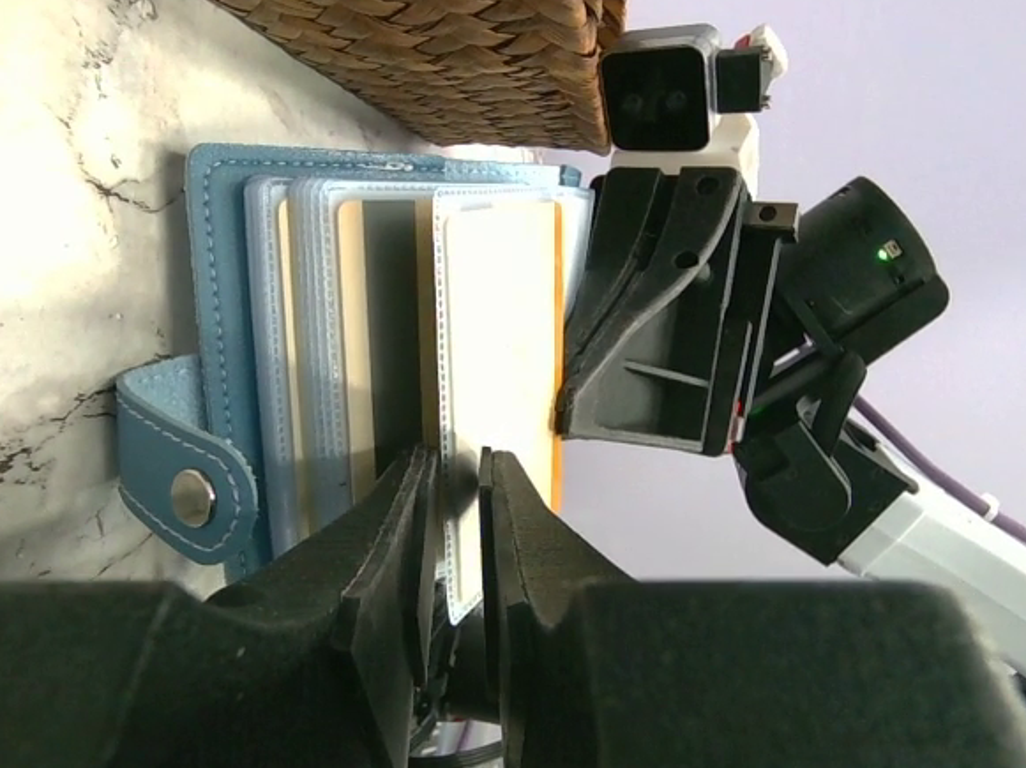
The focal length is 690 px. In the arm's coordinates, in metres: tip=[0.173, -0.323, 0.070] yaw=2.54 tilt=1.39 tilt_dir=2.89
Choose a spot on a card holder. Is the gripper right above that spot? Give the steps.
Card holder: pixel (191, 435)
Going straight down, the gripper lands at: (458, 465)
Error right in the picture ≈ -0.033 m
Error up in the picture ≈ 0.027 m
Picture right, in the arm's axes = (cos(yaw), sin(yaw)) = (cos(2.54), sin(2.54)) = (-0.824, 0.566)
Picture up, in the arm's axes = (-sin(yaw), cos(yaw)) = (-0.566, -0.824)
Move = error right × picture right + error up × picture up = -0.033 × (-0.824, 0.566) + 0.027 × (-0.566, -0.824) = (0.012, -0.041) m
New position = tip + move = (0.173, -0.323) + (0.012, -0.041) = (0.185, -0.364) m
Length of the move = √(0.012² + (-0.041)²) = 0.043 m
Lined up (within 0.02 m)? 0.043 ≥ 0.02, so no
